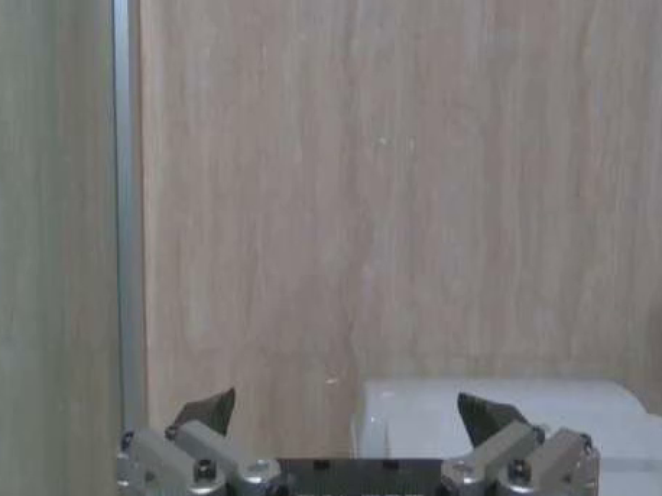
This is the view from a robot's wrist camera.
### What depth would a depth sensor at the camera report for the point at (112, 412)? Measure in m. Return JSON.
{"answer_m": 0.746}

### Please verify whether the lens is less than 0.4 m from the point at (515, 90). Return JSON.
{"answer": false}

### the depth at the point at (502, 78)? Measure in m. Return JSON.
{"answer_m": 0.782}

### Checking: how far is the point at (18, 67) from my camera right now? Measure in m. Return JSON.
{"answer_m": 0.745}

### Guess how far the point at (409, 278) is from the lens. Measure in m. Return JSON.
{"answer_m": 0.805}

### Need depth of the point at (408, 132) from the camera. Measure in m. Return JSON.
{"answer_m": 0.786}

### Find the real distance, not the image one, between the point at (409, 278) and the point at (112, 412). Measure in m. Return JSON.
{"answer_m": 0.519}

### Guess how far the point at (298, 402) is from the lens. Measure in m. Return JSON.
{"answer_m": 0.817}

